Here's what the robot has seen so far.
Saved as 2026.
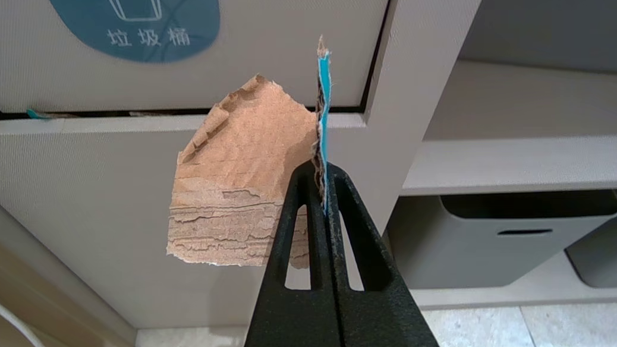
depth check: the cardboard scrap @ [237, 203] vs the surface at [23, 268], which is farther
the surface at [23, 268]
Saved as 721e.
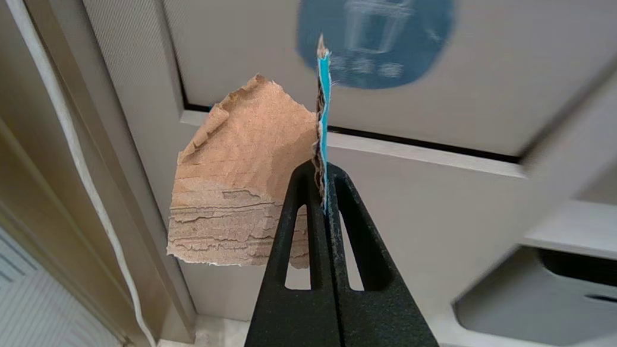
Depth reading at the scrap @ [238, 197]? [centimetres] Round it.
about 15 cm
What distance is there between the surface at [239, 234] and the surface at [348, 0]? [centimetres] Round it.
about 17 cm
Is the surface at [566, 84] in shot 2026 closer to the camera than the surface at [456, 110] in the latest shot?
no
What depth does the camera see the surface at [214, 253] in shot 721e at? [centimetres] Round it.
about 15 cm
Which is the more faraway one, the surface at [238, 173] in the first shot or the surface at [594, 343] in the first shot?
the surface at [594, 343] in the first shot
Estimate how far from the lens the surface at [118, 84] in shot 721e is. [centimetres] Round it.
about 31 cm
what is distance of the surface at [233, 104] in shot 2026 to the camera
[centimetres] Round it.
about 16 cm
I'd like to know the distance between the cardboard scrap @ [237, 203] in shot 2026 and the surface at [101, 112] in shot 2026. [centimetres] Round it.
about 22 cm
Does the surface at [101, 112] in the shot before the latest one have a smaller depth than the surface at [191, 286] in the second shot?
yes
